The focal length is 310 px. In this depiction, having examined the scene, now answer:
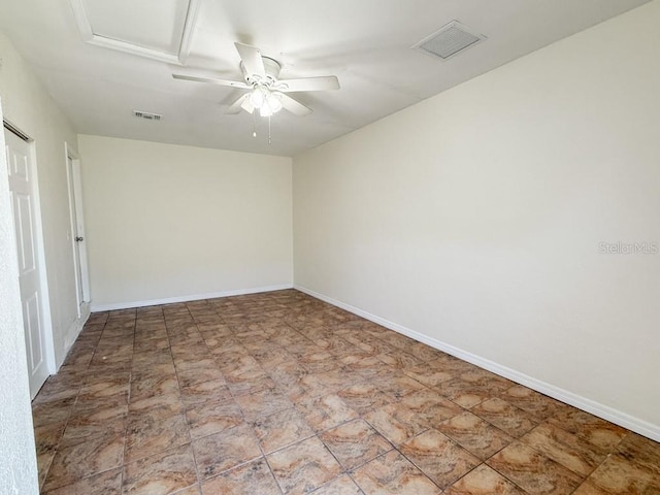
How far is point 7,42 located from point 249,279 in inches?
165

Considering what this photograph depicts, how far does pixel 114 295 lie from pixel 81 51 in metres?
3.55

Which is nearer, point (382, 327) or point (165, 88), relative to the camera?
point (165, 88)

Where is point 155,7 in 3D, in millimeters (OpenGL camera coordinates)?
(-1035, 1420, -1832)

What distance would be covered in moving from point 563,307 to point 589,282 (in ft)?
0.84

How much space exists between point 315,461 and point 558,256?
2183 mm

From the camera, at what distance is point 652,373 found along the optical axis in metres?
1.91

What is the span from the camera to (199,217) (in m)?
5.20

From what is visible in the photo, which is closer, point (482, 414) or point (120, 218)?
point (482, 414)

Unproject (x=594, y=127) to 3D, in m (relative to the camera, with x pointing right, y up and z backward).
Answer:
(1.78, 0.81, -2.08)

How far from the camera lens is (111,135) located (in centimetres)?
439

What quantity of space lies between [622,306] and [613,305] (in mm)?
46

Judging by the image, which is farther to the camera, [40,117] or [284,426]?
[40,117]

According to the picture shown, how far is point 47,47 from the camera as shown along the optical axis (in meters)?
2.23

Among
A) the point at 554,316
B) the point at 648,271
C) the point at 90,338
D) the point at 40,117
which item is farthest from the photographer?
the point at 90,338

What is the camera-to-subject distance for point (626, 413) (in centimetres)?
202

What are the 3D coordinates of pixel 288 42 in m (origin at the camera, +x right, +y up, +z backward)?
(-0.30, 1.46, -2.20)

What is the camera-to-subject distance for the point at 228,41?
2.18 m

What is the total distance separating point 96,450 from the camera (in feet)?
6.05

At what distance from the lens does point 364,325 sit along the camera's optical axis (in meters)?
3.99

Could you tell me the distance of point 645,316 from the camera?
75.8 inches

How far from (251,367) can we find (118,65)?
9.07 ft

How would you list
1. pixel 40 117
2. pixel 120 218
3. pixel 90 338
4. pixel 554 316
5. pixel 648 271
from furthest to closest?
pixel 120 218 → pixel 90 338 → pixel 40 117 → pixel 554 316 → pixel 648 271
